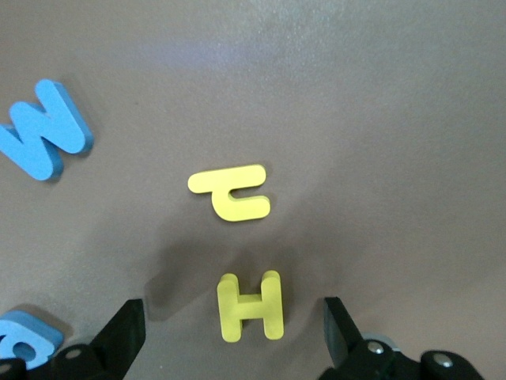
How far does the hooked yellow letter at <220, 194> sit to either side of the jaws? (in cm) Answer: left by 0.4 centimetres
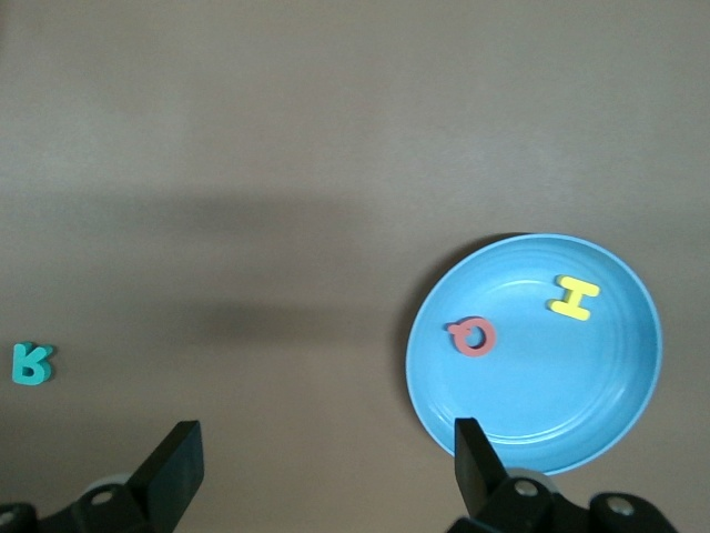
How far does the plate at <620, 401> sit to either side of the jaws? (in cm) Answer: right by 22.4 centimetres
